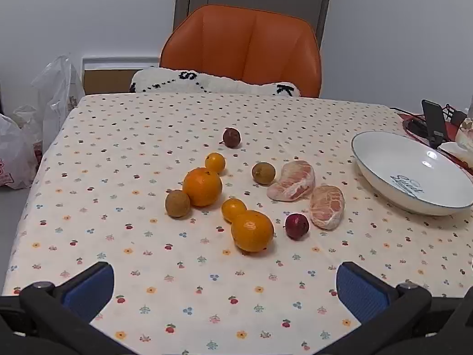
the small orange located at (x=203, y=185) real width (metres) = 0.037
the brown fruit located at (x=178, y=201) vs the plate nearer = brown fruit
